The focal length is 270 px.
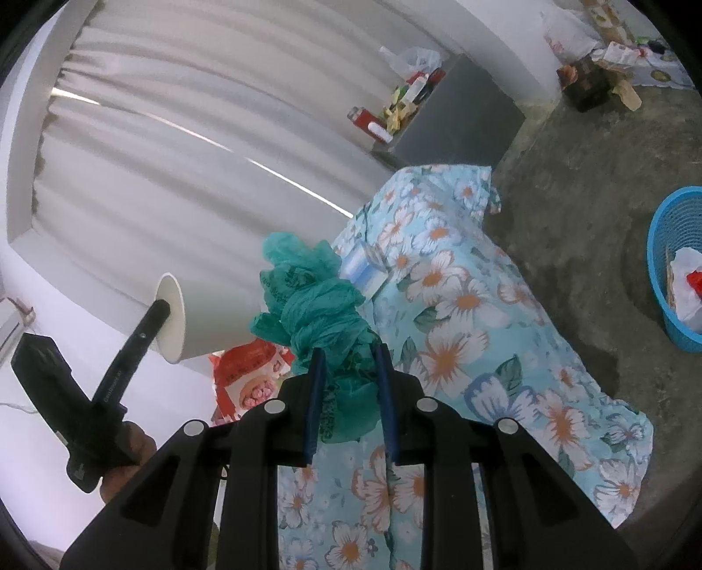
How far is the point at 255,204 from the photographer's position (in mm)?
1148

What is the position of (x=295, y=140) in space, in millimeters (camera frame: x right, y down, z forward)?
(-228, -642, 1016)

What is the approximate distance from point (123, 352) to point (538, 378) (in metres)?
0.302

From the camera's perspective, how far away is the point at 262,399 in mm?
369

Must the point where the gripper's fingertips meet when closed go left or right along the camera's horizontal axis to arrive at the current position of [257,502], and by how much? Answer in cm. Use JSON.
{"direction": "left", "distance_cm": 2.3}

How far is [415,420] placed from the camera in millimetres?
77

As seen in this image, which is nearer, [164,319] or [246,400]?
[164,319]

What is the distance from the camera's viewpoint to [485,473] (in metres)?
0.061

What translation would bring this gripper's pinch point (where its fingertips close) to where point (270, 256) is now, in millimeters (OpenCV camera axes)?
(-47, -56, 26)

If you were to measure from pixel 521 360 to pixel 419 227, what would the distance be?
0.687 feet

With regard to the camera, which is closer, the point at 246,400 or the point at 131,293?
the point at 246,400

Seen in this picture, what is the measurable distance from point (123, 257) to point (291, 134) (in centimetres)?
116.4

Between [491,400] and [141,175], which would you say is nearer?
[491,400]

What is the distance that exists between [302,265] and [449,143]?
38.33 inches

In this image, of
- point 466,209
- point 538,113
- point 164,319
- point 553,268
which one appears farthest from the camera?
point 538,113

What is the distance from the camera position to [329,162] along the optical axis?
1087 mm

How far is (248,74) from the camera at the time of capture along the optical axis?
862 millimetres

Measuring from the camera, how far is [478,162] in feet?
2.968

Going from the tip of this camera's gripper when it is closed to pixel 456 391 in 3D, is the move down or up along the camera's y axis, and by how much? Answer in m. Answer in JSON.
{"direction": "down", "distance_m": 0.036}

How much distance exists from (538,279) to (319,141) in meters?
0.987

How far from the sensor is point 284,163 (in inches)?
41.67

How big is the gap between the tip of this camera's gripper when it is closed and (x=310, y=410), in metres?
0.048

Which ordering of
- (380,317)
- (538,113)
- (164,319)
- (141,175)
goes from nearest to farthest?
(164,319), (380,317), (538,113), (141,175)

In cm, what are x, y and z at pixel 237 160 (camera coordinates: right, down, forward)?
(-48.7, -56.7, 101.5)

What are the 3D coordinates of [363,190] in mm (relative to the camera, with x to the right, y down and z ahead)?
(71, -452, 1168)

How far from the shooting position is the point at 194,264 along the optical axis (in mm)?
1268

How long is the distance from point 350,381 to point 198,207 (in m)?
1.316
